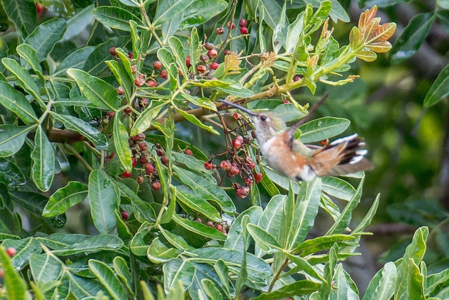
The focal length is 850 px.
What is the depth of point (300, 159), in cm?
44.4
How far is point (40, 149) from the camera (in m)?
0.401
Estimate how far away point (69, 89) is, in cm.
43.4
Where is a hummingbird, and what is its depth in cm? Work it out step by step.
Location: (303, 153)
Edges: (221, 101), (370, 168)
Size in the image = sqrt((370 - 221)**2 + (168 - 101)**2) = 163 px
Physical size ~ 8.4 cm
Depth = focal length * physical size / size in the image = 850 * 8.4 / 163 = 43.8 cm
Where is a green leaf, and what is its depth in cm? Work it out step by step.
Location: (305, 211)
Edges: (292, 248), (316, 177)
Size in the image = sqrt((316 - 292)**2 + (248 - 177)**2) = 75 px
Physical size ~ 3.5 cm
Depth = focal length * physical size / size in the image = 850 * 3.5 / 75 = 39.7 cm
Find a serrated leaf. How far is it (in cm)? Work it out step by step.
Location: (42, 161)
Edges: (40, 126), (44, 191)
Size in the image = sqrt((44 - 40)**2 + (191 - 126)**2) = 65 px
Physical size ~ 3.1 cm
Depth = focal length * physical size / size in the image = 850 * 3.1 / 65 = 40.5 cm
